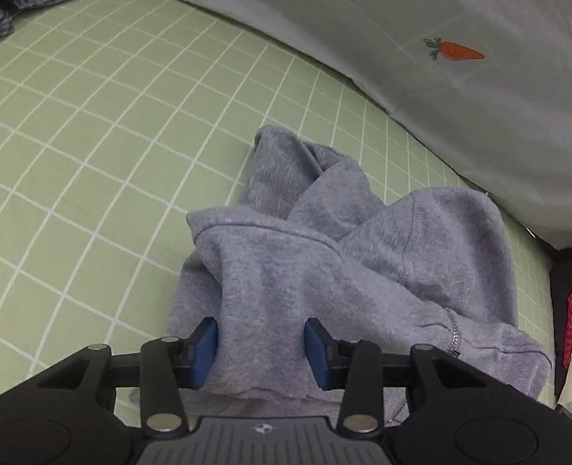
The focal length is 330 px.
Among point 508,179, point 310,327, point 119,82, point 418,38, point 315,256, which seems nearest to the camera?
point 310,327

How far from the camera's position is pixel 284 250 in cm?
14.9

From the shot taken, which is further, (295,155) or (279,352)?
(295,155)

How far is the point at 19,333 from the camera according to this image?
148 millimetres

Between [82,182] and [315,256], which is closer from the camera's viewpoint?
[315,256]

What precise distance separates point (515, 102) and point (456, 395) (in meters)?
0.430

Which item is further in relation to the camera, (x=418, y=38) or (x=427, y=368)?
(x=418, y=38)

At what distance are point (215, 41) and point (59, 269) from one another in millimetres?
311

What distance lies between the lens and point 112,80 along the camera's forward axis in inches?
10.09

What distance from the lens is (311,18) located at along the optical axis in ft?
1.159

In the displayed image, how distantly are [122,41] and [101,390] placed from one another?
0.353 meters

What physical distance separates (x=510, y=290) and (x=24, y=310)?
396 mm

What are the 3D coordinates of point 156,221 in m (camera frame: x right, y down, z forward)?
(-0.092, -0.008, 0.224)

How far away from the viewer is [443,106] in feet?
1.287

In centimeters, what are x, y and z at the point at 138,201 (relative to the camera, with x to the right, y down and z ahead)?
(-10.6, -2.3, 22.4)

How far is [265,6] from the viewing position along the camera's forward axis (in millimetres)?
353

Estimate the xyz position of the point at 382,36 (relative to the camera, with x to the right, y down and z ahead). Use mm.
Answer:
(121, -240, 345)

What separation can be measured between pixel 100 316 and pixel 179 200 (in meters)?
0.104

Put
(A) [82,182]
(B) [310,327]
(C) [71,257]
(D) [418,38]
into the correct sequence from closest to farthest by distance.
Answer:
(B) [310,327] → (C) [71,257] → (A) [82,182] → (D) [418,38]

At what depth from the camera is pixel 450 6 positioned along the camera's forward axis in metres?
0.270

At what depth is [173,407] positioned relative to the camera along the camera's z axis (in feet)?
0.203

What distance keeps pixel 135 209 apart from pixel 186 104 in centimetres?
12.1

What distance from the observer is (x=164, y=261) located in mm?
215
